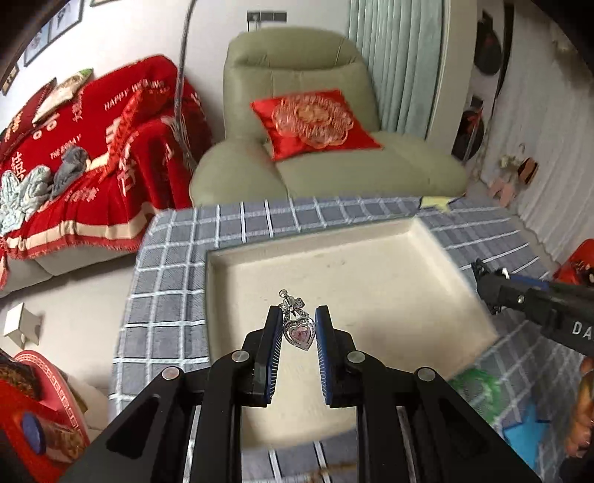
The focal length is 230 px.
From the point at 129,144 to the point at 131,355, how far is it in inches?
25.82

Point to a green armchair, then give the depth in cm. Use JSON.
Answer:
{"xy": [316, 171], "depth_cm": 64.2}

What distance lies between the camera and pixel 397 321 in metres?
0.224

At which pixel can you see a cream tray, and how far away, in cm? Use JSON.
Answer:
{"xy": [427, 238], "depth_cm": 28.6}

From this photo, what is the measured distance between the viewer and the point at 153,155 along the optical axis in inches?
21.98

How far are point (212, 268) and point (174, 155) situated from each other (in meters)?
0.559

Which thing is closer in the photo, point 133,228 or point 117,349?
point 117,349

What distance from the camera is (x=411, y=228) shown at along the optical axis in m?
0.315

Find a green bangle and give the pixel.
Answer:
[475, 386]

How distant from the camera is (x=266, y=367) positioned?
7.1cm

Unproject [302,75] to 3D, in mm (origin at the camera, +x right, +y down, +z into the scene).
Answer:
(13, -851, 847)

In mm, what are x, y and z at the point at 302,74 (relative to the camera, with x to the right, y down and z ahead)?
(13, -858, 846)

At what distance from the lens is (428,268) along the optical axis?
0.278m

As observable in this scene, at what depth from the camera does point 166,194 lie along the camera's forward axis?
2.160ft

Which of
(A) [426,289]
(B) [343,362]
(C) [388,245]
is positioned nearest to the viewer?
(B) [343,362]

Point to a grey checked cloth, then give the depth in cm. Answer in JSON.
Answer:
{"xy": [167, 260], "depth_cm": 27.3}

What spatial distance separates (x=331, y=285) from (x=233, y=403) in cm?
21.1

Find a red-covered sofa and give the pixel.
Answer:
(93, 167)

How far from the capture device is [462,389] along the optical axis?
166 millimetres

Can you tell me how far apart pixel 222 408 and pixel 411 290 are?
0.847 feet

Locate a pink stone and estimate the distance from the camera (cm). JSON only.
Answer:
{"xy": [299, 333], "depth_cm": 11.9}

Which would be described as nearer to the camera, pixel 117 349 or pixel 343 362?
pixel 343 362

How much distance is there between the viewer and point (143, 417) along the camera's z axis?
1.64 inches
